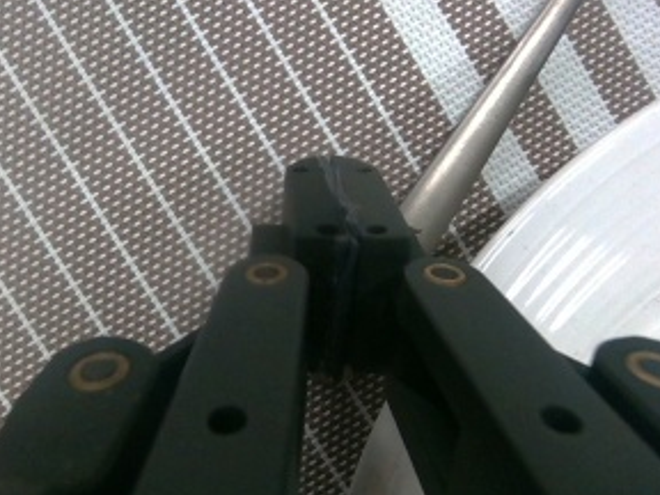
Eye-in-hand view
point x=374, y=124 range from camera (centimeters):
10.7
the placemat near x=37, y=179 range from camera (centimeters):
9.6
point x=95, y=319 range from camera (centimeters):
9.8
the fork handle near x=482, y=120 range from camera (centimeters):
10.9
